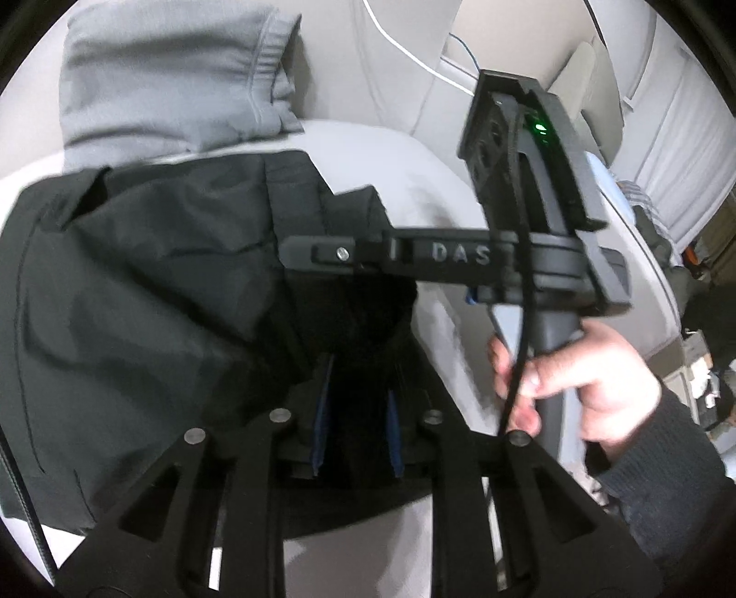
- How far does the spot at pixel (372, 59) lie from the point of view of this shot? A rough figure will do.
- Roughly 37 cm
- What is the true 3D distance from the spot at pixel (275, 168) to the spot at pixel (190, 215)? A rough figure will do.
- Roughly 11 cm
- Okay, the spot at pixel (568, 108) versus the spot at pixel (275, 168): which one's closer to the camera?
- The spot at pixel (275, 168)
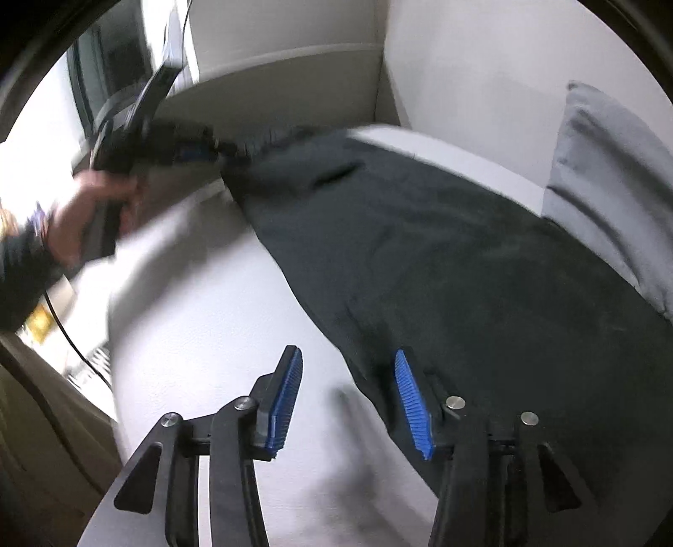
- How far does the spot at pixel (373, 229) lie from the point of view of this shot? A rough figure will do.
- Roughly 22 cm
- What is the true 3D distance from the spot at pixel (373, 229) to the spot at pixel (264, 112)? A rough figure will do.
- Roughly 33 cm
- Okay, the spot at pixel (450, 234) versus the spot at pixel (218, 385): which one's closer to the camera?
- The spot at pixel (218, 385)
